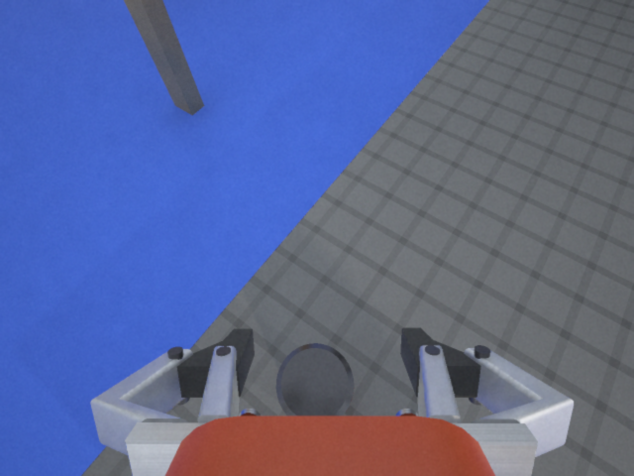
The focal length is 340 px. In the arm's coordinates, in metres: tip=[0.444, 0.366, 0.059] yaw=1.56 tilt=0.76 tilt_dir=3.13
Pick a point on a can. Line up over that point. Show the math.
Can: at (315, 382)
Where the gripper would land if it went straight down: (327, 376)
Gap right in the picture ≈ -0.008 m
Gap up in the picture ≈ -0.004 m
Picture right, in the arm's axes = (cos(yaw), sin(yaw)) = (cos(1.56), sin(1.56)) = (0.011, 1.000)
Picture up, in the arm's axes = (-sin(yaw), cos(yaw)) = (-1.000, 0.011)
Move = gap right * picture right + gap up * picture up = -0.008 * (0.011, 1.000) + (-0.004) * (-1.000, 0.011) = (0.004, -0.008) m
New position = tip + move = (0.444, 0.366) + (0.004, -0.008) = (0.448, 0.358) m
Length of the move = sqrt(0.004^2 + (-0.008)^2) = 0.009 m
Already lined up (within 0.02 m)? 0.009 < 0.02, so yes
